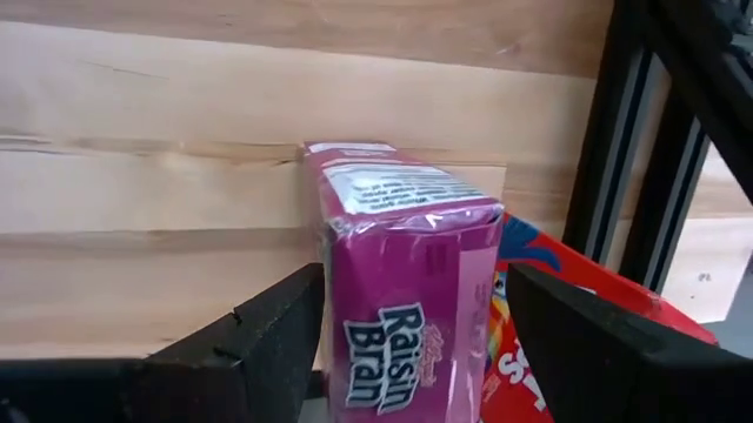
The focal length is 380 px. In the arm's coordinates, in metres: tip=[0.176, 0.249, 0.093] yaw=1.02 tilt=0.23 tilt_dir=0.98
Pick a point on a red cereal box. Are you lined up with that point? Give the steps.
Red cereal box: at (499, 395)
Where the gripper would land: (420, 276)
Gap right in the picture ~ 0.036 m
Gap up in the picture ~ -0.061 m
Picture right, in the arm's axes = (cos(yaw), sin(yaw)) = (cos(1.02), sin(1.02)) = (0.523, 0.852)
Picture up, in the arm's axes = (-sin(yaw), cos(yaw)) = (-0.852, 0.523)
Move = gap right * picture right + gap up * picture up = 0.036 * (0.523, 0.852) + (-0.061) * (-0.852, 0.523) = (0.071, -0.001) m
New position = tip + move = (0.176, 0.249) + (0.071, -0.001) = (0.247, 0.248) m
Distance to move = sqrt(0.071**2 + (-0.001)**2) = 0.071 m
Lined up (within 0.02 m)? 0.071 >= 0.02, so no
